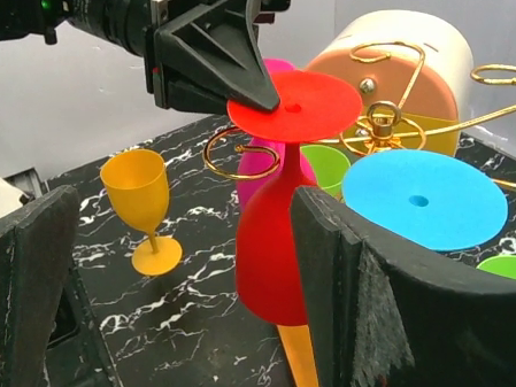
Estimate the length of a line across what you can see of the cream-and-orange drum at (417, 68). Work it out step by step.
Physical size ≈ 19.0 cm
Edges: (338, 37), (469, 88)
Size in the image = √((469 − 338)² + (88 − 37)²) = 141 px
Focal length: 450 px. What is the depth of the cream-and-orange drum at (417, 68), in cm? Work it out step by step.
Depth = focal length × physical size / size in the image = 450 × 19.0 / 141 = 60.6 cm
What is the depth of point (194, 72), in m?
0.269
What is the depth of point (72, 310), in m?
0.604
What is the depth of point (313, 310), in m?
0.121
